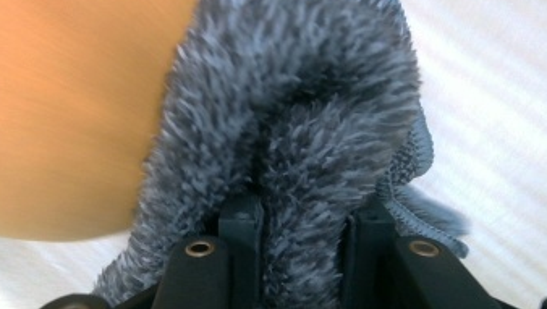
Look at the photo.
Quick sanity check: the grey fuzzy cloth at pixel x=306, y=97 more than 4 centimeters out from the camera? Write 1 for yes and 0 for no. 1
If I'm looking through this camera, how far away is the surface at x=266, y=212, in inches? 3.3 inches
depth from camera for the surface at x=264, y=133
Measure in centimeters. 8.3 centimeters
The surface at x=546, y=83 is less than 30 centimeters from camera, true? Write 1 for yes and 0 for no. 1
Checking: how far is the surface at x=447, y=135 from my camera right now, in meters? 0.151 meters
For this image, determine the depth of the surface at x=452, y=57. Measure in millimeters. 156 millimeters
